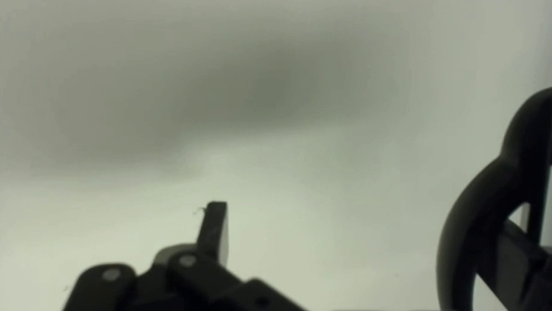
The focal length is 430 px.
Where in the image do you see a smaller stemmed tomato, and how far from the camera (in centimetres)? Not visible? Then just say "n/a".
n/a
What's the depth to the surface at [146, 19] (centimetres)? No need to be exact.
Close to 18 centimeters.
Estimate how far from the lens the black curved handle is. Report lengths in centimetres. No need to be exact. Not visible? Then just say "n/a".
Roughly 16 centimeters.
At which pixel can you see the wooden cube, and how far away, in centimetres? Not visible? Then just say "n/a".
n/a
